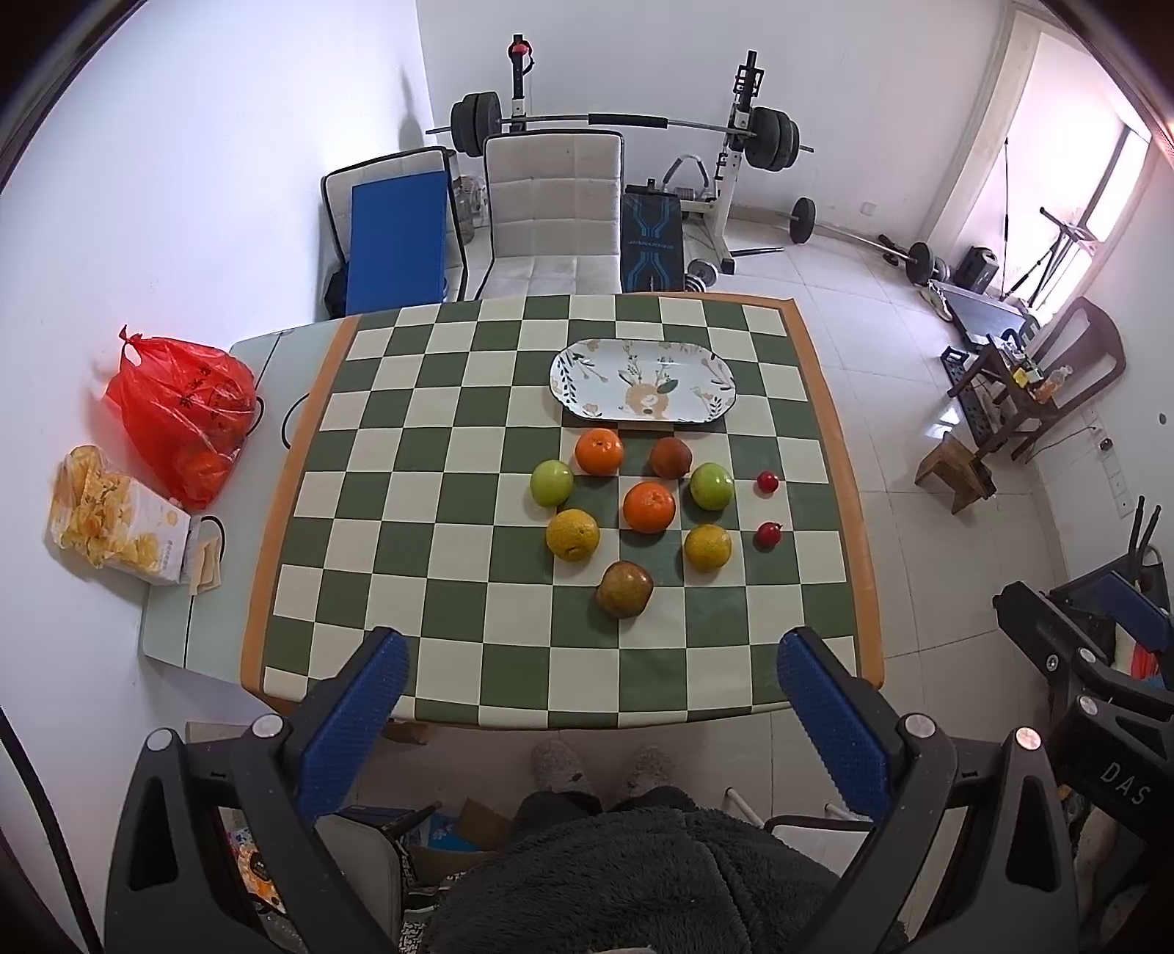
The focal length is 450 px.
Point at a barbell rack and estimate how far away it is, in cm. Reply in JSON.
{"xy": [734, 147], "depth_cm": 153.9}
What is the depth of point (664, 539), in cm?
56.4
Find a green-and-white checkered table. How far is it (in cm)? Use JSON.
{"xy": [441, 588], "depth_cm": 53.1}
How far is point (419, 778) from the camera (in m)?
1.012
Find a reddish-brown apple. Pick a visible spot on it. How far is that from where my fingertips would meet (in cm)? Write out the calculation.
Where the fingertips would meet: at (589, 615), depth ≈ 13.1 cm
Reddish-brown apple: at (624, 588), depth ≈ 47.8 cm
Forward = object depth - fingertip depth = 47.8 - 13.1 = 34.7 cm
Right of the fingertips ≈ 3.7 cm
Down from the fingertips ≈ 6.2 cm
Straight-line distance = sqrt(forward^2 + right^2 + down^2) = sqrt(34.7^2 + 3.7^2 + 6.2^2) = 35.4 cm
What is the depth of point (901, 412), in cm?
159.8
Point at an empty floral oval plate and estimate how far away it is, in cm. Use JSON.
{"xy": [643, 380], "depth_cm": 66.5}
